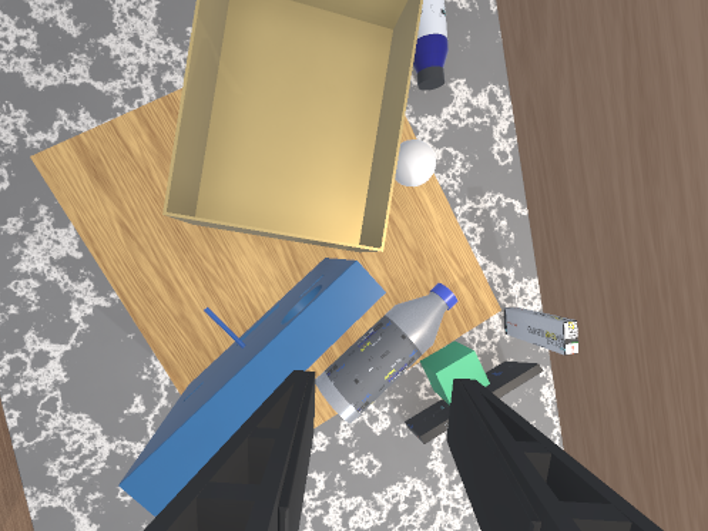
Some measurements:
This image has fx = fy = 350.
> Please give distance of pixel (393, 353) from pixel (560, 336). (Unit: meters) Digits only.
0.170
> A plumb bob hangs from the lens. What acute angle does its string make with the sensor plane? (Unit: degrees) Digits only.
78
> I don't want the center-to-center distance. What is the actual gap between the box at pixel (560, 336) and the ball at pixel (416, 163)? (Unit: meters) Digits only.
0.190
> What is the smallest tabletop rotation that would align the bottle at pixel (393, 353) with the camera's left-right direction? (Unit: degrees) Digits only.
41
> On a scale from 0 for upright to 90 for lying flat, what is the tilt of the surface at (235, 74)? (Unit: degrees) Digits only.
90
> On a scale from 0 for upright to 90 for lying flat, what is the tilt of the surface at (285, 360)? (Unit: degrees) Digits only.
90
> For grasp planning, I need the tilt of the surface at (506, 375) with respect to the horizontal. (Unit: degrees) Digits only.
74
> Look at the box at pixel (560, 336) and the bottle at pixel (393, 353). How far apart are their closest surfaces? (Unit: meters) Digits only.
0.082
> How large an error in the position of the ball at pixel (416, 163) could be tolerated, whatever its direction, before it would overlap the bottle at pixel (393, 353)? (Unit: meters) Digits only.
0.113
